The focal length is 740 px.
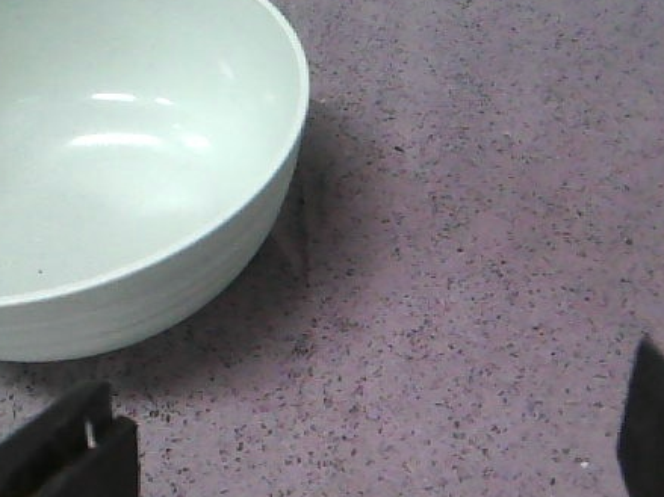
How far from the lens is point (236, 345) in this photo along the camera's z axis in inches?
12.65

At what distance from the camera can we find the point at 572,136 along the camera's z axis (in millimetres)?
405

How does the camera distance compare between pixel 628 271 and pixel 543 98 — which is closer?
pixel 628 271

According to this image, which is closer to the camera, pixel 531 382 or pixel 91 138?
pixel 531 382

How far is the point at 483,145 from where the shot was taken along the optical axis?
0.40m

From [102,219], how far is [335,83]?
0.519 ft

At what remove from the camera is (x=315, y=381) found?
311mm

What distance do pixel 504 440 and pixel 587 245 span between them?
0.370 ft

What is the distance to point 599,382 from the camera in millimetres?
311

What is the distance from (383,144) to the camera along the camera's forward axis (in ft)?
1.31

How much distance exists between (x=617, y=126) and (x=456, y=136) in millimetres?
92

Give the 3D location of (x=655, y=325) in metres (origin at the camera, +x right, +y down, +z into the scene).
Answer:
(0.144, 0.034, 0.329)

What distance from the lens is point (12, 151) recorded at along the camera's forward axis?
1.177 feet

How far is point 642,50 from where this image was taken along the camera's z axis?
1.486 ft

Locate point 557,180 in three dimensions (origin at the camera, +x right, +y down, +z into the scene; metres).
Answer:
(0.117, -0.035, 0.384)

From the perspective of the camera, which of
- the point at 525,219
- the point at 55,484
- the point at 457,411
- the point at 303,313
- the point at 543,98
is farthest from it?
the point at 543,98

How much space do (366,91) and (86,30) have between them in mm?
154

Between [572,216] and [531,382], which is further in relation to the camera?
[572,216]

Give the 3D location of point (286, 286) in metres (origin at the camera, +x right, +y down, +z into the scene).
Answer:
(-0.021, 0.017, 0.340)

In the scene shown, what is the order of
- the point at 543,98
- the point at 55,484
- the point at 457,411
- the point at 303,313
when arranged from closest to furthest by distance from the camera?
the point at 55,484 < the point at 457,411 < the point at 303,313 < the point at 543,98

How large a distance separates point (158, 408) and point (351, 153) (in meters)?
0.17

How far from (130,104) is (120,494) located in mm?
288

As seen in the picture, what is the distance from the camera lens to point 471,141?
15.84 inches
